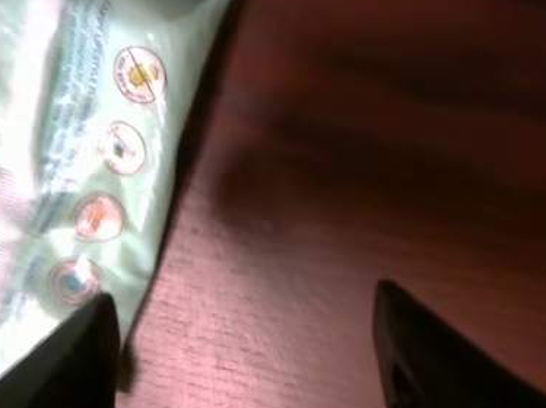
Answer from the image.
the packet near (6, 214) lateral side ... left
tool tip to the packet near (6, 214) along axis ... 2.7 centimeters
